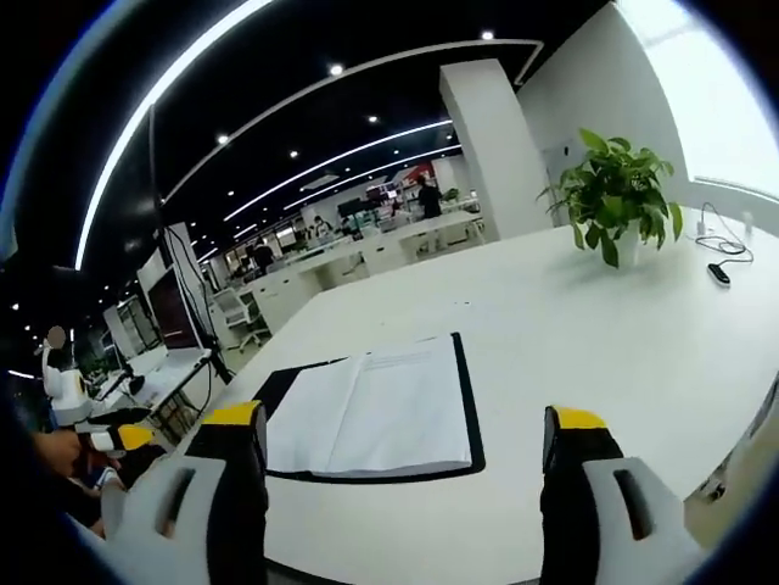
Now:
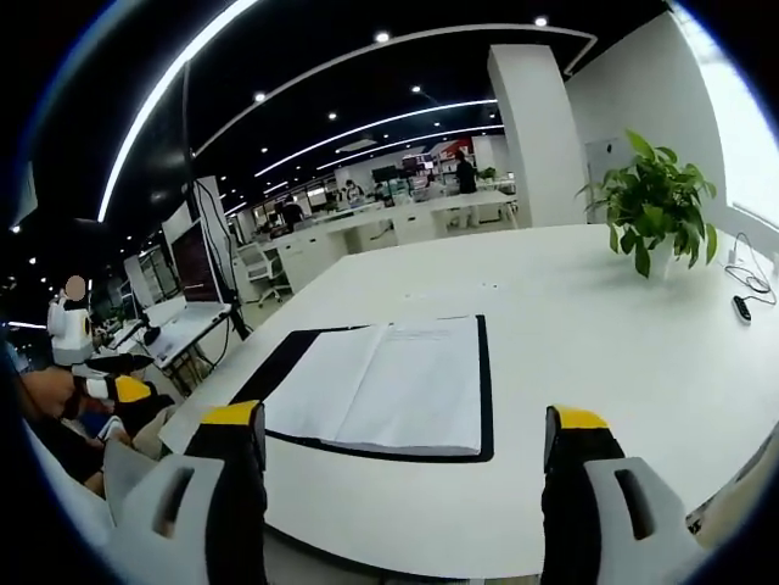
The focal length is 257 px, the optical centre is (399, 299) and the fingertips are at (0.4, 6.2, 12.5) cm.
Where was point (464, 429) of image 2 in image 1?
[453, 444]
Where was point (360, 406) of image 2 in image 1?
[347, 436]
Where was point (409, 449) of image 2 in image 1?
[400, 470]
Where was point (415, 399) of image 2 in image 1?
[400, 421]
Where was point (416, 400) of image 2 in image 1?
[401, 422]
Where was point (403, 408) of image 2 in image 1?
[389, 432]
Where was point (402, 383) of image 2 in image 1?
[385, 408]
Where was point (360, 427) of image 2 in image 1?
[349, 455]
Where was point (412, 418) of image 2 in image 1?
[399, 441]
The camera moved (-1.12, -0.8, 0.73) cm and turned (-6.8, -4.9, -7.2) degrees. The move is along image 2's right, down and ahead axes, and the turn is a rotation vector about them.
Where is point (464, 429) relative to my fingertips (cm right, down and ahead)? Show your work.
Same point in image 1: (453, 444)
Lens distortion: too large to triangulate
Depth by eye ≈ 27.0 cm
Right of the camera ≈ 7.7 cm
Down from the camera ≈ 15.5 cm
Offset = (right, down, depth) − fingertips = (7.7, 15.5, 27.0) − (0.4, 6.2, 12.5) = (7.3, 9.3, 14.5) cm
Is that point where the fingertips would close? no
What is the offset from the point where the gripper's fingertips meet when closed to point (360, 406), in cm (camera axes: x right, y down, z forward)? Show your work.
Same point in image 1: (347, 436)
Lens distortion: too large to triangulate
Depth by eye ≈ 34.9 cm
Right of the camera ≈ -5.7 cm
Down from the camera ≈ 15.6 cm
Offset = (right, down, depth) − fingertips = (-5.7, 15.6, 34.9) − (0.4, 6.2, 12.5) = (-6.1, 9.4, 22.4) cm
Is that point where the fingertips would close? no
